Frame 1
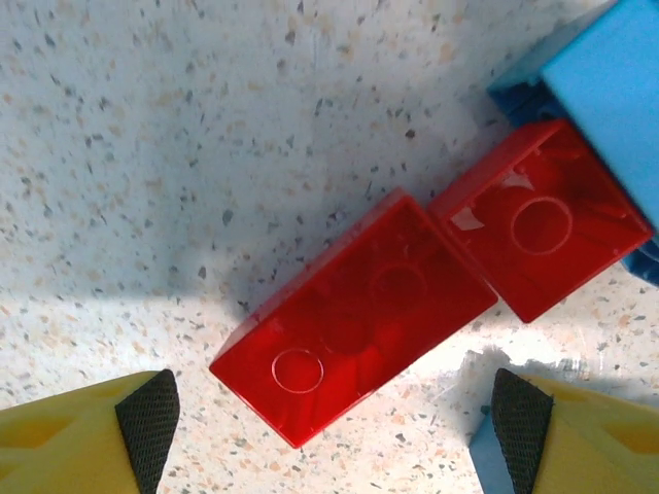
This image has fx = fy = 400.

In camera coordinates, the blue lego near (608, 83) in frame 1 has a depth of 6.8 centimeters.
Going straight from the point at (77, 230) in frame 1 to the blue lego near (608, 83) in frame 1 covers 13.3 centimeters.
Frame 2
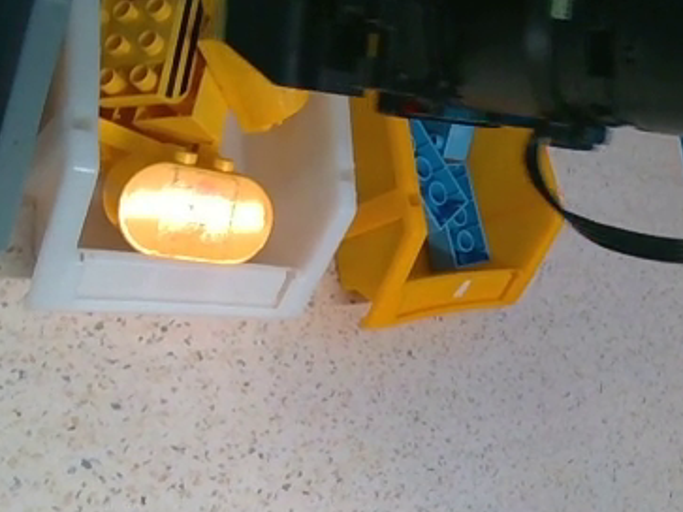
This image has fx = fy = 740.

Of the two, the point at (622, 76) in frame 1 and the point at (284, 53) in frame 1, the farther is the point at (284, 53) in frame 1.
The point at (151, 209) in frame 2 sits 29.3 centimeters from the camera.
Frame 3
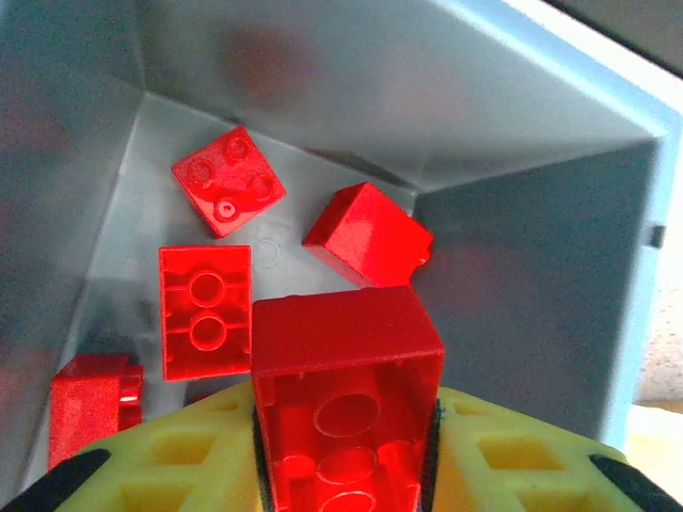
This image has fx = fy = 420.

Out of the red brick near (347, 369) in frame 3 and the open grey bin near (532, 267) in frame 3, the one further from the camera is the open grey bin.
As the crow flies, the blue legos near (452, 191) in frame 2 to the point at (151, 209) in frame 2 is 20.1 centimeters.
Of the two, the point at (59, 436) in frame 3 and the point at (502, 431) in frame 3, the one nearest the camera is the point at (502, 431) in frame 3.
